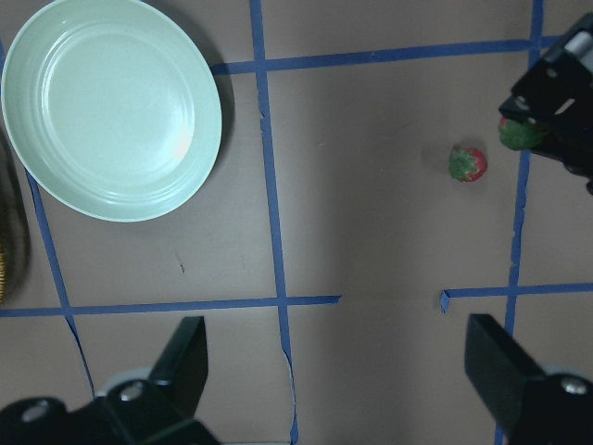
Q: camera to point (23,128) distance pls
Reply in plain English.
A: Looking through the camera, point (23,128) is about 393 mm away.
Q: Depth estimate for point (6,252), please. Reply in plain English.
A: In this image, the depth of point (6,252) is roughly 453 mm.
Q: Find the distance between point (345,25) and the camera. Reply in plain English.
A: The depth of point (345,25) is 371 mm.
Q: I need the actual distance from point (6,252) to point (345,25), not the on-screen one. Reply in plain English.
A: A string stretched from point (6,252) to point (345,25) would measure 409 mm.
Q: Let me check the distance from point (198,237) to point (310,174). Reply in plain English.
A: Taking depth into account, point (198,237) and point (310,174) are 131 mm apart.
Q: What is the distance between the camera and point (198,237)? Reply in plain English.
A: The distance from the camera to point (198,237) is 438 mm.
